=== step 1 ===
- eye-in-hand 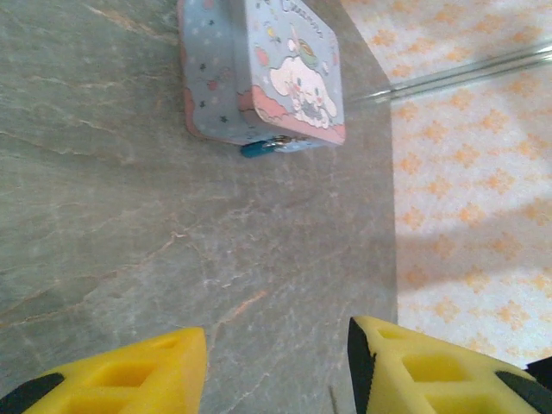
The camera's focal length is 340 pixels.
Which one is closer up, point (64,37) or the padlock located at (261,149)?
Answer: point (64,37)
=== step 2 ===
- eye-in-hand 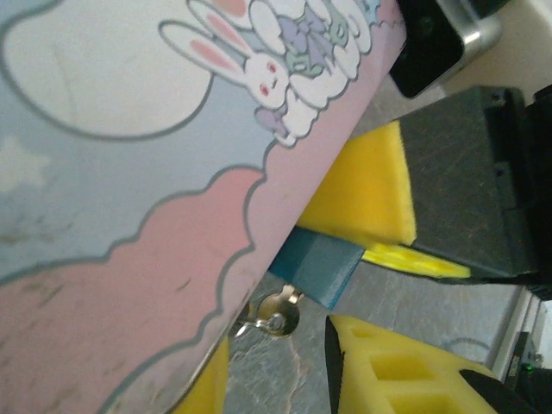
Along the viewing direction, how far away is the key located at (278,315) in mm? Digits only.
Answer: 155
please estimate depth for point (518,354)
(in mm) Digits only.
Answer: 420
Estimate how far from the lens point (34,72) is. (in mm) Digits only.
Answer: 45
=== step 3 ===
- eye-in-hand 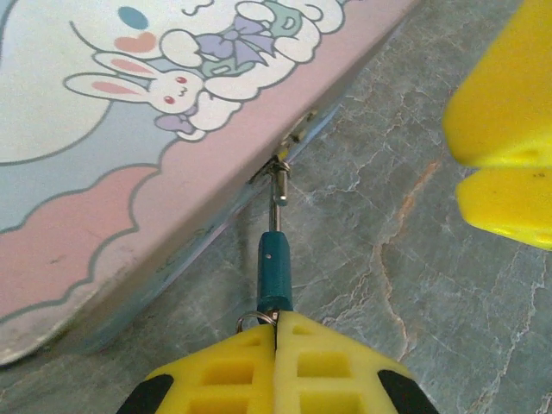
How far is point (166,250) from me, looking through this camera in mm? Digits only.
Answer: 72
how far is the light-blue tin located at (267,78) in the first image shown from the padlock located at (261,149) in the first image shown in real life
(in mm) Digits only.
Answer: 89
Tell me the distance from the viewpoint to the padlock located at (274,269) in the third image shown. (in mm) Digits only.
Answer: 103
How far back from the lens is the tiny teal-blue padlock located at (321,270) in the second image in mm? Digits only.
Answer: 103
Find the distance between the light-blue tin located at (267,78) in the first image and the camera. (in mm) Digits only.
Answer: 260
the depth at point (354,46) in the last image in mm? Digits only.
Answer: 101
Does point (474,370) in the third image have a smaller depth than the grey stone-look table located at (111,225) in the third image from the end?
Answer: Yes.
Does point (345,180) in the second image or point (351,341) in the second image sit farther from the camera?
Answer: point (345,180) in the second image
